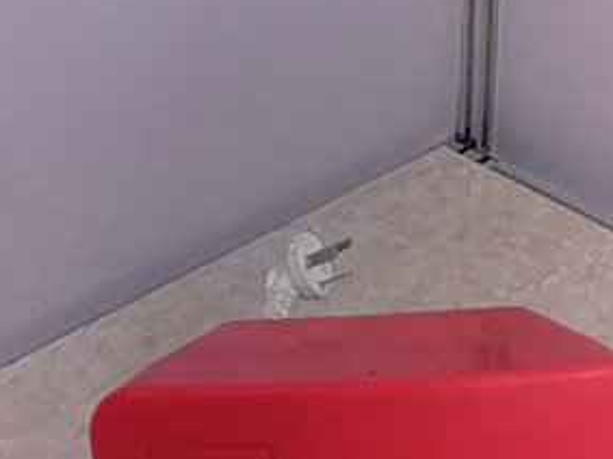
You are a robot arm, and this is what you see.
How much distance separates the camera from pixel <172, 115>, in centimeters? 62.2 centimeters
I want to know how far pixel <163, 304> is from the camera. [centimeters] 64.6 centimeters
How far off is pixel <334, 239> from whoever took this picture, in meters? 0.704 meters
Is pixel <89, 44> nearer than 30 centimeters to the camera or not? no
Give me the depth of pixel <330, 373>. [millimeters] 76 millimeters
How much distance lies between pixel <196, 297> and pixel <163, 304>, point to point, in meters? 0.029 meters
